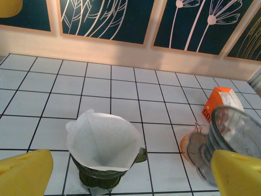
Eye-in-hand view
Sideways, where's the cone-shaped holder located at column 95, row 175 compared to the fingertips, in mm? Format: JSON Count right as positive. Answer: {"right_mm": -47}
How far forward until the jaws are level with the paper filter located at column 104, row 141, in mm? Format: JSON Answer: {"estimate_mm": 149}
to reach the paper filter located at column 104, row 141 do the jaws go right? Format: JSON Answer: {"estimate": false}
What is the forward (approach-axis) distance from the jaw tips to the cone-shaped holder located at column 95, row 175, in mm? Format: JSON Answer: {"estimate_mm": 77}
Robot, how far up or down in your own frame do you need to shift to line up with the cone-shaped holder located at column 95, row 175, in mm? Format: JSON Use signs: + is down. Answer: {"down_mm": 114}
